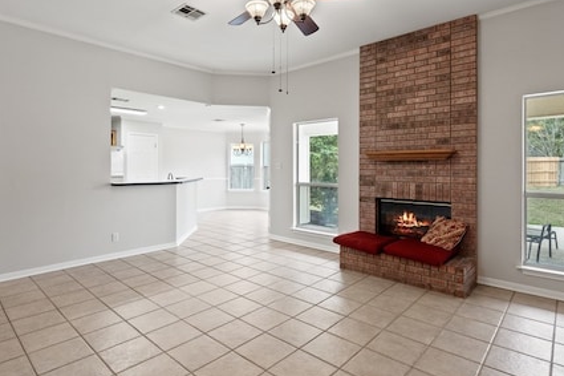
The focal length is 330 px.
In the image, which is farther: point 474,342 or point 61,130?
point 61,130

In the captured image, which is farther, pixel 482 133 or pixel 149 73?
pixel 149 73

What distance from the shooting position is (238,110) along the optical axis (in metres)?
6.72

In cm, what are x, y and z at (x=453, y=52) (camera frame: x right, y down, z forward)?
(212, -170, 399)

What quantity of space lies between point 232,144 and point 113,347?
8.32m

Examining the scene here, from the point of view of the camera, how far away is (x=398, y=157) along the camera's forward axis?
4403 millimetres

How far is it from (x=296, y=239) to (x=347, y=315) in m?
2.85

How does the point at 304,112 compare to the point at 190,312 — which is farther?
the point at 304,112

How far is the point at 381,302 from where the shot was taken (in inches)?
137

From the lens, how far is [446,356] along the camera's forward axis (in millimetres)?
2531

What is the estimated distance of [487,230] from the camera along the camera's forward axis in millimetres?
3956

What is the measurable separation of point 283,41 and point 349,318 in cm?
364

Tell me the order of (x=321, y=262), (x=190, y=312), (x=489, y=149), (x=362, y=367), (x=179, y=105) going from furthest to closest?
(x=179, y=105) → (x=321, y=262) → (x=489, y=149) → (x=190, y=312) → (x=362, y=367)

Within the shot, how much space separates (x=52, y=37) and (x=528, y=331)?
20.1ft

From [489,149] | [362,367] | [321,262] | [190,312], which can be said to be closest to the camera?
[362,367]

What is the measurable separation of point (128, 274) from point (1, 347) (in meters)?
1.72

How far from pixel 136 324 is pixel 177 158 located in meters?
7.14

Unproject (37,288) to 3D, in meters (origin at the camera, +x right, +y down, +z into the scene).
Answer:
(-2.77, 1.13, 3.71)

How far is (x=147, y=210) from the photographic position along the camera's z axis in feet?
17.2

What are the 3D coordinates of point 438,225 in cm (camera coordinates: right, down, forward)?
(193, 44, 413)

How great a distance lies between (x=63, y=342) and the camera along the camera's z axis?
104 inches

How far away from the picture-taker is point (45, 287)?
12.3 feet

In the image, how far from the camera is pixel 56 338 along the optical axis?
2.70 meters
